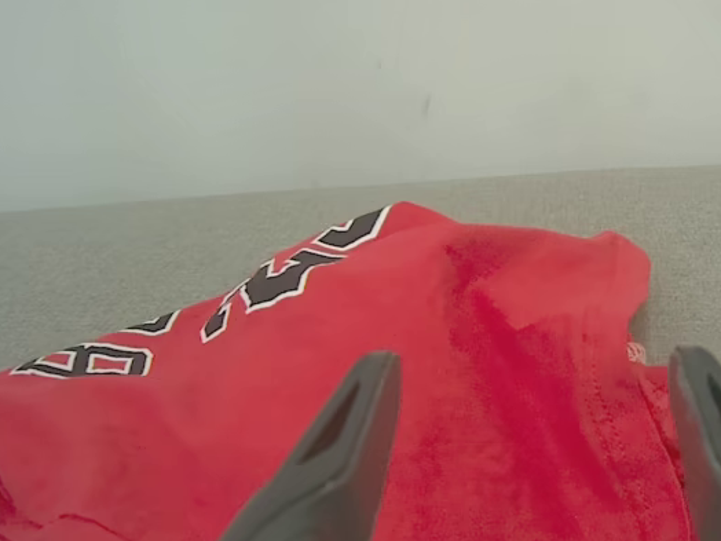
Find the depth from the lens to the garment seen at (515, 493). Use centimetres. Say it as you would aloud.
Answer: nineteen centimetres
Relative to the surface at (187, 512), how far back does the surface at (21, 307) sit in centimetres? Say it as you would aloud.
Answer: twenty centimetres
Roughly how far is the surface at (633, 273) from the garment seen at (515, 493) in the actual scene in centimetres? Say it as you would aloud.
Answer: eleven centimetres
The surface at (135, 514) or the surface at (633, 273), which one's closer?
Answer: the surface at (135, 514)
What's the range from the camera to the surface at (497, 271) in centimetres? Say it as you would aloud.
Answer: twenty-six centimetres
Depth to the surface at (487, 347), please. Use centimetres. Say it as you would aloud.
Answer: twenty-three centimetres
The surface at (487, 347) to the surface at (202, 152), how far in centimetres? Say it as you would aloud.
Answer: fifty-three centimetres
